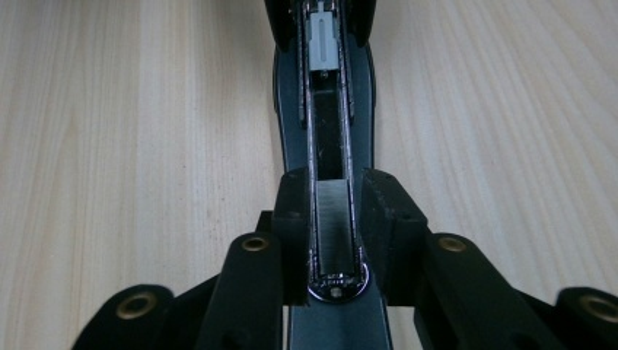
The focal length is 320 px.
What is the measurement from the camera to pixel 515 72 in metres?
0.172

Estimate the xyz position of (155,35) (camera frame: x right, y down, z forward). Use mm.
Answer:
(-95, -86, 194)

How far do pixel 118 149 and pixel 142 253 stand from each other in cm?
6.0

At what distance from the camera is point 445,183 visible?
0.517ft

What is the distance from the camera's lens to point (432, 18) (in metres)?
0.184

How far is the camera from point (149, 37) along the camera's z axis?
0.194 meters

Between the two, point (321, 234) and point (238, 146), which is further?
point (238, 146)

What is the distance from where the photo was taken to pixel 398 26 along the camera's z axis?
18.4 cm

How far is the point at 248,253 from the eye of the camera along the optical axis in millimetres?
65

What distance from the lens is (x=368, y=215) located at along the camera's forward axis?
9.0cm

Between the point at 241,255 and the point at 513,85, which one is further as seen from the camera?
the point at 513,85

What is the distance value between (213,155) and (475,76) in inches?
5.86

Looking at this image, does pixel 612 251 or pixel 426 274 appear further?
pixel 612 251

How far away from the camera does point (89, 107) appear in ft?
0.601

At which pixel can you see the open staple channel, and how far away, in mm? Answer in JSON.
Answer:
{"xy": [331, 146], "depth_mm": 132}

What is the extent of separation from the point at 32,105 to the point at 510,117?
27.0cm

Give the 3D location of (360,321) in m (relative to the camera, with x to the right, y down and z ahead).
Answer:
(0.021, 0.060, 0.129)

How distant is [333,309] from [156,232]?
3.76 inches
